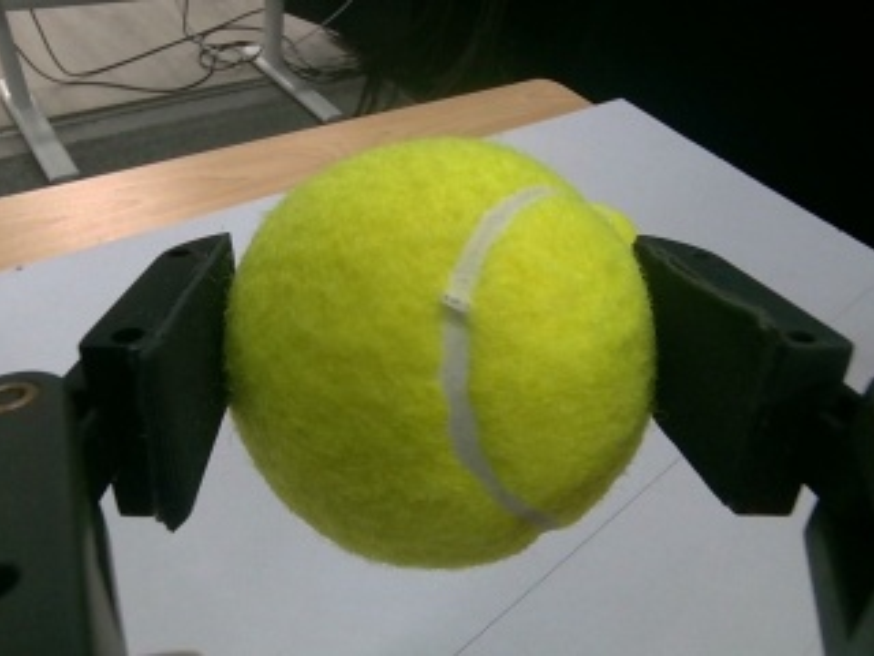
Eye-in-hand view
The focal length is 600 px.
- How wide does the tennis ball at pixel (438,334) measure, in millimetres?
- 65 millimetres
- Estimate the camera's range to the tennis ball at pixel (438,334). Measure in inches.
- That's 3.0 inches.
